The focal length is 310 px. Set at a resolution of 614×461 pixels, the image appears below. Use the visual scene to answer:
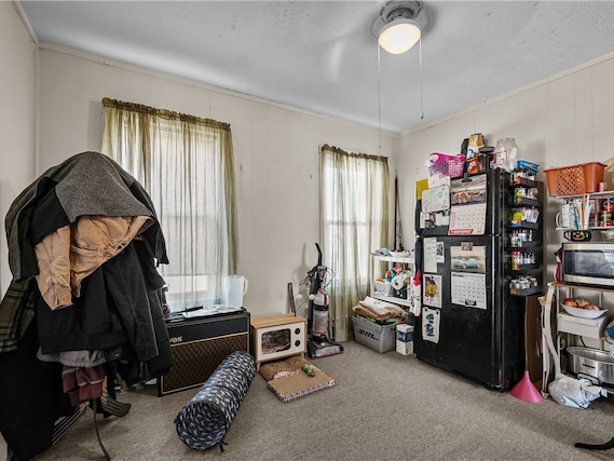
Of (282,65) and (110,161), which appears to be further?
(282,65)

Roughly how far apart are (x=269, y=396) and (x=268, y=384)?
0.50 ft

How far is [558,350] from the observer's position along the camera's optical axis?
251cm

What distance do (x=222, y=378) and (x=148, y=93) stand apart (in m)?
2.47

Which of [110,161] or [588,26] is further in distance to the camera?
[588,26]

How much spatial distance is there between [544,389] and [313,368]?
6.12ft

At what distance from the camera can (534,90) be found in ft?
9.58

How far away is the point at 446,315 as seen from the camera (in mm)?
2873

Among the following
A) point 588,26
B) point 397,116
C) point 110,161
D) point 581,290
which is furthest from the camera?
point 397,116

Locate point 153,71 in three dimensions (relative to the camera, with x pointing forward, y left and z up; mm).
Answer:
(2815, 1367, 1417)

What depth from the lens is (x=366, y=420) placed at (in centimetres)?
213

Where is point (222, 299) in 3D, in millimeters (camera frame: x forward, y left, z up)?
(3092, 825, -678)

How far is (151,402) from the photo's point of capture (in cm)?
237

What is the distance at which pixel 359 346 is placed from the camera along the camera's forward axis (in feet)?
11.9

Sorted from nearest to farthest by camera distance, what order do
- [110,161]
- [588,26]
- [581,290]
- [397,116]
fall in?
[110,161]
[588,26]
[581,290]
[397,116]

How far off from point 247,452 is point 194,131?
8.51 ft

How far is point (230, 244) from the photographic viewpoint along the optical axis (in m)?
3.09

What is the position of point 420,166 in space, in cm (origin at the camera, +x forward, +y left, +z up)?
(405, -147, 82)

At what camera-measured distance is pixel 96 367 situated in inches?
63.2

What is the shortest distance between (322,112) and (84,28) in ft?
7.50

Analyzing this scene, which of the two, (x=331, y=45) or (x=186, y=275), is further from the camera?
(x=186, y=275)

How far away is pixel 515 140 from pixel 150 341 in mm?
3460

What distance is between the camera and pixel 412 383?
2674 mm
